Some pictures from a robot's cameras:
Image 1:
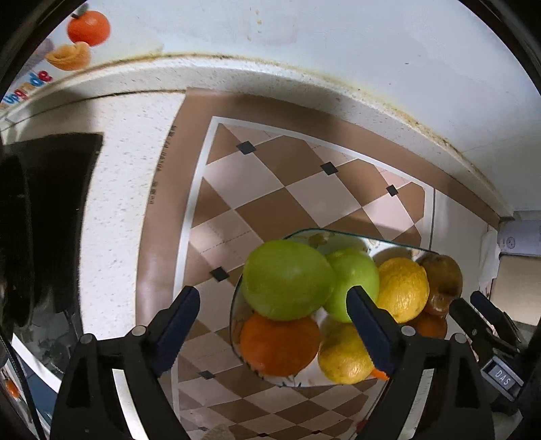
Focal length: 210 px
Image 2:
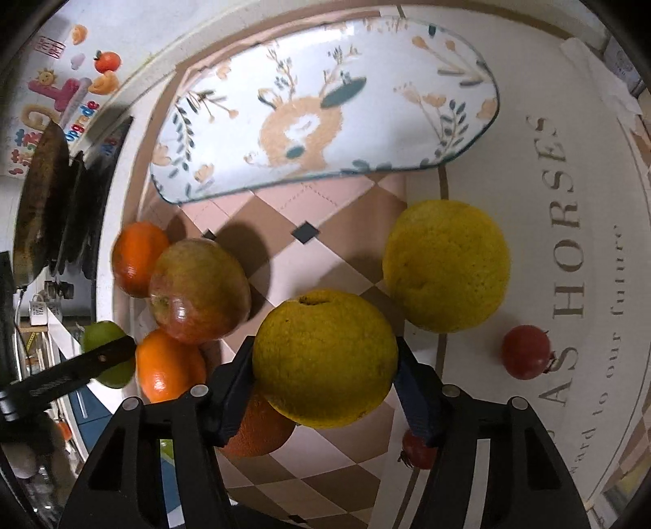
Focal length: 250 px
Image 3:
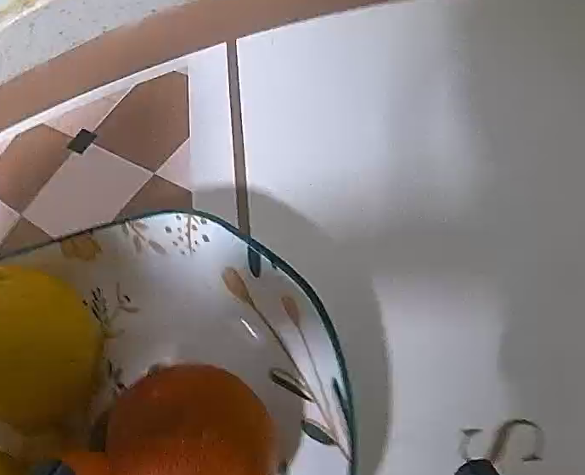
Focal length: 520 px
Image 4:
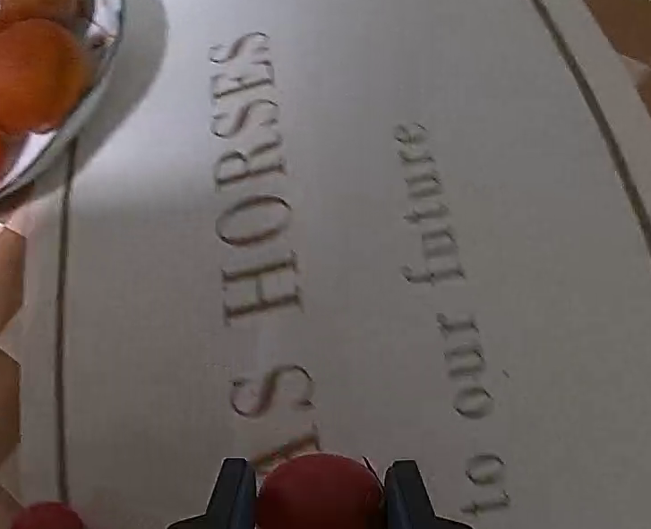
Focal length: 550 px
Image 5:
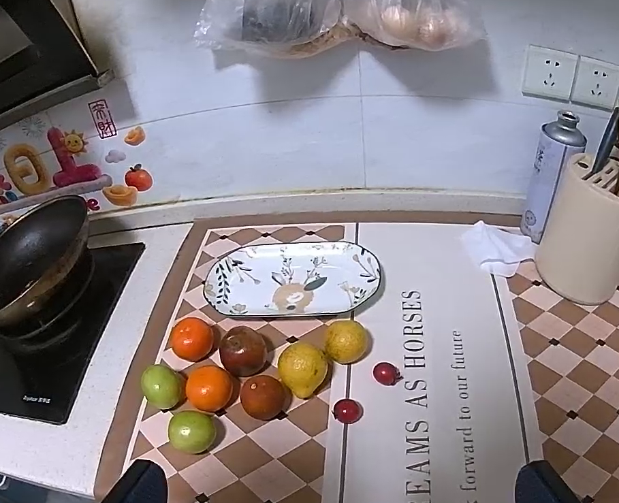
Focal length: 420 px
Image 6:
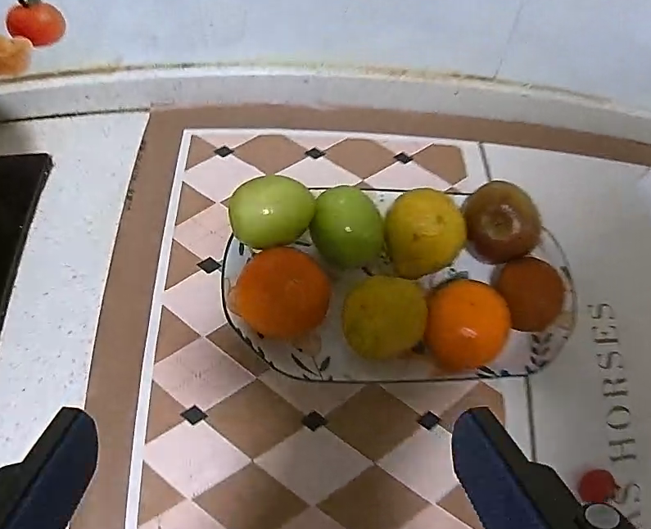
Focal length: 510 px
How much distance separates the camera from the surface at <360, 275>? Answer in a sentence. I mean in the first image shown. The surface at <360, 275> lies at roughly 13.5 cm from the camera.
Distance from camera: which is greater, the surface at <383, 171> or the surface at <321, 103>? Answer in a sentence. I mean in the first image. Of the two, the surface at <383, 171> and the surface at <321, 103>, the farther is the surface at <383, 171>.
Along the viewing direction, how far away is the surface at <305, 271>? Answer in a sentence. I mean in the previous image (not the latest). From where the picture was taken, the surface at <305, 271> is about 67.9 cm away.
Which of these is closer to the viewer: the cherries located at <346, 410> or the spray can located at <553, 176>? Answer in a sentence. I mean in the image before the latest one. Of the cherries located at <346, 410> and the spray can located at <553, 176>, the camera is closer to the cherries.
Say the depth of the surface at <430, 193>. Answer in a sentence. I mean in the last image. The distance between the lens and the surface at <430, 193> is 35.8 cm.
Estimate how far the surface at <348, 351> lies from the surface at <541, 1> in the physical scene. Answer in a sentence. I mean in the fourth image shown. The estimated distance from the surface at <348, 351> to the surface at <541, 1> is 17.9 cm.
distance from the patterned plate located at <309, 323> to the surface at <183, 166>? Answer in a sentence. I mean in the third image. The distance from the patterned plate located at <309, 323> to the surface at <183, 166> is 9.8 cm.
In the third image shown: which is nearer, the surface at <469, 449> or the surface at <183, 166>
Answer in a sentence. From the camera's viewpoint, the closer of the surface at <469, 449> and the surface at <183, 166> is the surface at <469, 449>.
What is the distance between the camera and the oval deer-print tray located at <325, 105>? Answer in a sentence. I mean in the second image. Seen from the camera, the oval deer-print tray located at <325, 105> lies at a depth of 13.6 cm.
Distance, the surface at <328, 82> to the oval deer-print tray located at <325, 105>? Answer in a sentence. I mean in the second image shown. The distance from the surface at <328, 82> to the oval deer-print tray located at <325, 105> is 2.4 cm.
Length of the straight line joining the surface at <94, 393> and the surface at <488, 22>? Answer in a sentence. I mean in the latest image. Taking depth into account, the surface at <94, 393> and the surface at <488, 22> are 45.3 cm apart.
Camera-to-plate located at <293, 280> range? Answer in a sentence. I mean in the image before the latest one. Seen from the camera, the plate located at <293, 280> lies at a depth of 66.8 cm.
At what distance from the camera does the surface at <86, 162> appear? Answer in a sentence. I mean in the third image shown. The distance between the lens and the surface at <86, 162> is 24.0 cm.
